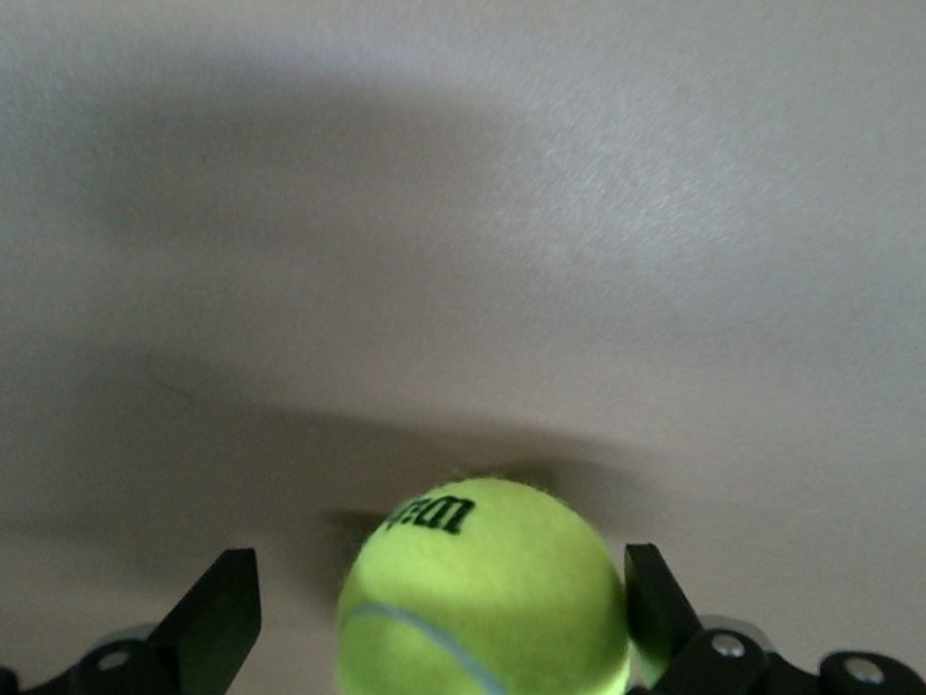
**Question:** How far are you from the ball? Measure from the fingertips. (in m)
Don't guess: give skip if it isn't shown.
**Answer:** Close to 0.04 meters.

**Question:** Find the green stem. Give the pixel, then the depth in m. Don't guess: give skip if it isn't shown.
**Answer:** skip

